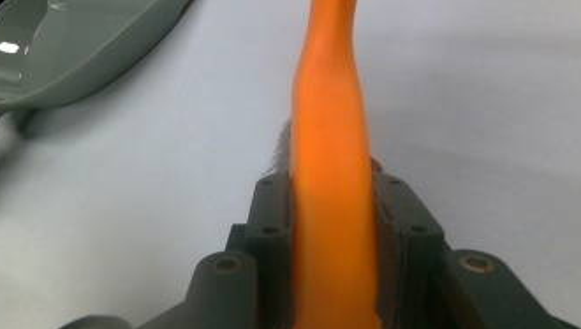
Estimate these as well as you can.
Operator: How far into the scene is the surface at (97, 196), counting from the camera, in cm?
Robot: 22.2 cm
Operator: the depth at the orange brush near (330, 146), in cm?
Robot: 8.4 cm
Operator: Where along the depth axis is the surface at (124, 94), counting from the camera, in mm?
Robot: 256 mm
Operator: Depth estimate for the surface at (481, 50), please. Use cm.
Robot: 17.1 cm
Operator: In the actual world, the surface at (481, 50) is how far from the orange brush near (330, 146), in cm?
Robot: 12.5 cm
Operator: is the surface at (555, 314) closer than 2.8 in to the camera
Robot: No
